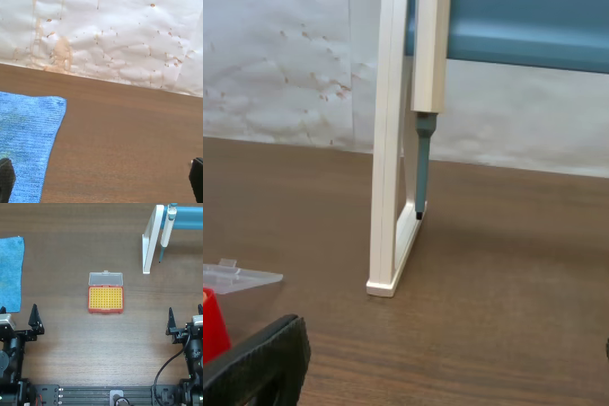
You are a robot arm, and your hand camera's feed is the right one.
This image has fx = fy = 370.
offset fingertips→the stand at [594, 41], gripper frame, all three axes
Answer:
0.098 m right; 0.051 m up; 0.231 m forward
